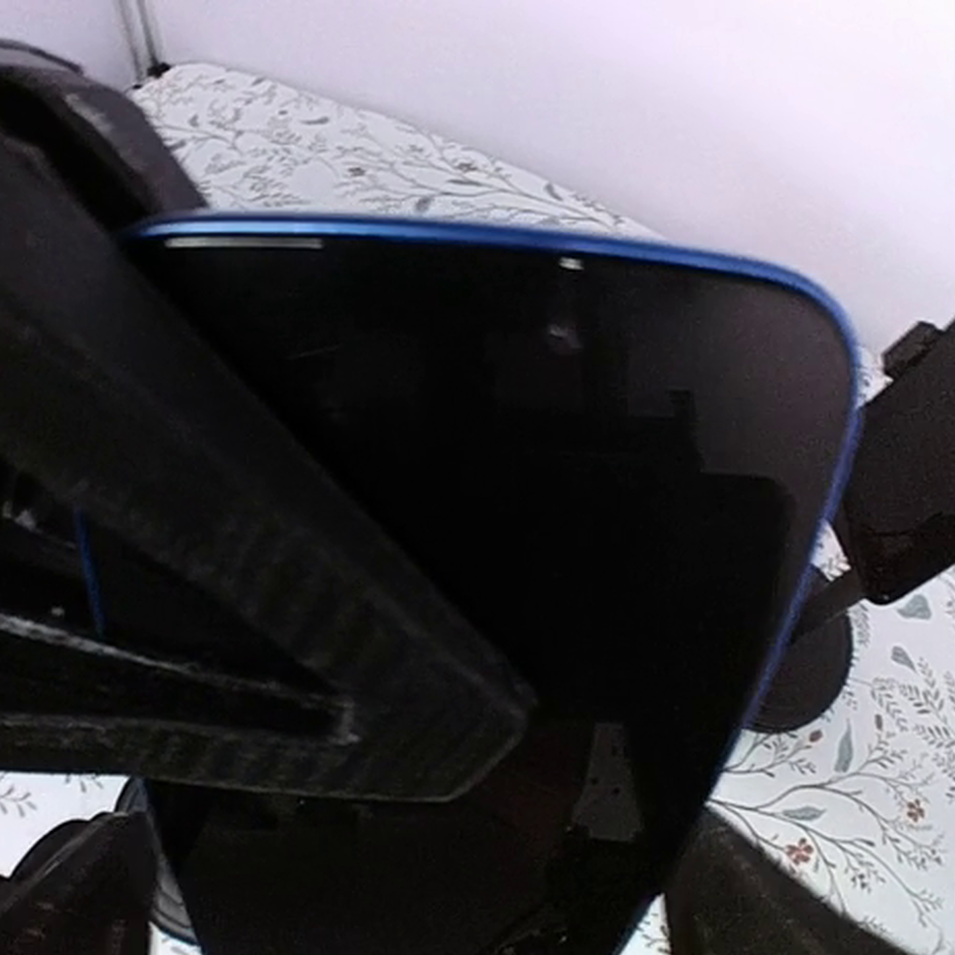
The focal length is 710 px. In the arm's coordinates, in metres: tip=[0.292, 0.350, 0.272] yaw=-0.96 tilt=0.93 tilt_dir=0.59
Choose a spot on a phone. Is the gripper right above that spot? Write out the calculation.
Phone: pixel (560, 518)
Going straight down, the gripper lands at: (405, 854)
Error right in the picture ~ 0.015 m
Error up in the picture ~ 0.030 m
Picture right, in the arm's axes = (cos(yaw), sin(yaw)) = (cos(-0.96), sin(-0.96)) = (0.574, -0.819)
Picture up, in the arm's axes = (-sin(yaw), cos(yaw)) = (0.819, 0.574)
Move = error right * picture right + error up * picture up = 0.015 * (0.574, -0.819) + 0.030 * (0.819, 0.574) = (0.033, 0.005) m
New position = tip + move = (0.292, 0.350) + (0.033, 0.005) = (0.325, 0.355) m
Distance to move = sqrt(0.033**2 + 0.005**2) = 0.033 m
Lined up (within 0.02 m)? 0.033 >= 0.02, so no
